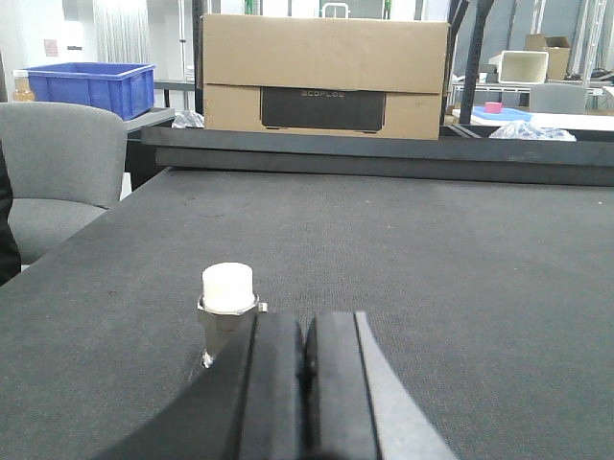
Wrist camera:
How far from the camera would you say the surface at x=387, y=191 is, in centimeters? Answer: 82.7
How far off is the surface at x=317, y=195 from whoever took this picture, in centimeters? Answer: 79.5
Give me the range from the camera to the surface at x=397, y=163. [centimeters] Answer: 91.1
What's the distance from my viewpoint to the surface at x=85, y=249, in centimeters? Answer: 57.2
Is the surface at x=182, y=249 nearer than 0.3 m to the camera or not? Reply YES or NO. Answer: NO
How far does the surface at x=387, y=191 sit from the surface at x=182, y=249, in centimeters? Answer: 39.8
